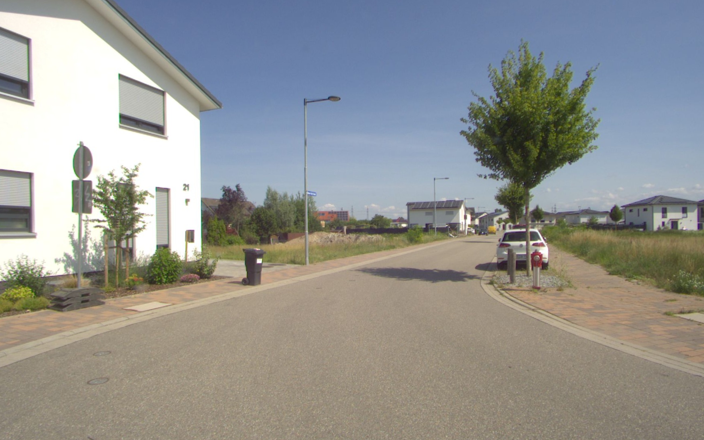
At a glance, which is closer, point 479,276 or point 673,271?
point 673,271

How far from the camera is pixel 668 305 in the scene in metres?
7.88

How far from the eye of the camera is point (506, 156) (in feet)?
38.4

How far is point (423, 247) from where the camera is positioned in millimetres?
30424

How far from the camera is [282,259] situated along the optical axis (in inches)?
664

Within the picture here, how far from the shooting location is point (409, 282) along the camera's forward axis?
1162 centimetres

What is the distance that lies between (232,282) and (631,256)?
1394cm

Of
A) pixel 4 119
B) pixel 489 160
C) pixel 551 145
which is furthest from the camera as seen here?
pixel 489 160

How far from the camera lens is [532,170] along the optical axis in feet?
36.3

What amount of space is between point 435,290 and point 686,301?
16.6 ft

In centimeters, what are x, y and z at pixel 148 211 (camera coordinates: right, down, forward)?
(-629, -23, 1206)

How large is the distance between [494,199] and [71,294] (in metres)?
38.1

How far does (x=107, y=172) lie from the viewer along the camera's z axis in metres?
10.9

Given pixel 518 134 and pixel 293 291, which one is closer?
pixel 293 291

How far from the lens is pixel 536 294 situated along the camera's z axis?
9437mm

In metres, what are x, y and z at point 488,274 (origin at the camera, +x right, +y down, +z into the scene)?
(4.83, 1.86, 14.17)

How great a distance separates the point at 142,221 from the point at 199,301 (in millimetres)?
5030

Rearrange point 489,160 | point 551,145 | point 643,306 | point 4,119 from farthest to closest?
point 489,160 > point 551,145 > point 4,119 > point 643,306

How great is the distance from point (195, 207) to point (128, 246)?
4270mm

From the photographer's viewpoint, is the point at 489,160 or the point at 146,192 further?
the point at 489,160

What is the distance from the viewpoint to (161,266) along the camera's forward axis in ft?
33.5

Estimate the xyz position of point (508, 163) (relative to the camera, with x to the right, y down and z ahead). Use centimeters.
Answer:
(457, -157, 1172)

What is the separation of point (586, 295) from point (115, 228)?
11314 mm
